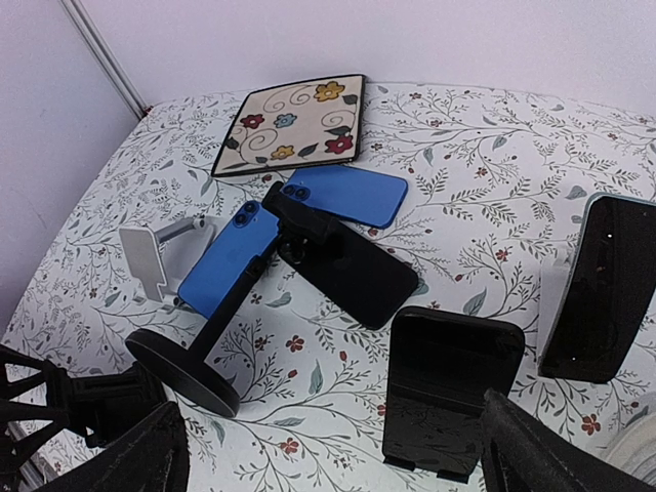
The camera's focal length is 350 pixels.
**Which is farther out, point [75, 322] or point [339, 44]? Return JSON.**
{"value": "point [339, 44]"}

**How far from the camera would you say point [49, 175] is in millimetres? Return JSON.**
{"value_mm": 566}

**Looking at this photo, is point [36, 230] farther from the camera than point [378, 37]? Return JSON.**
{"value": true}

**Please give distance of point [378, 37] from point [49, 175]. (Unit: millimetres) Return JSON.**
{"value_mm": 695}

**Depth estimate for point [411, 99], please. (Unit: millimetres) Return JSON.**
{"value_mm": 479}

